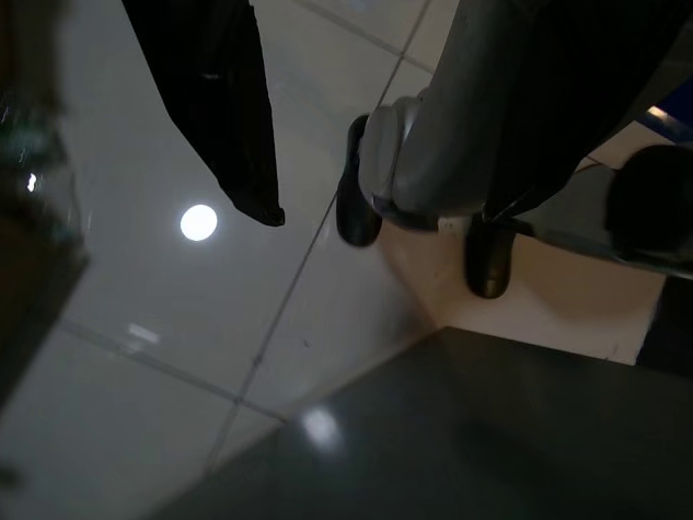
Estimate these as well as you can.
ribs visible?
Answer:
No.
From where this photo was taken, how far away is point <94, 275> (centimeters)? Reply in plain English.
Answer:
Roughly 60.1 centimeters.
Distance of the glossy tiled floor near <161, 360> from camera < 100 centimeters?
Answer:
Yes.
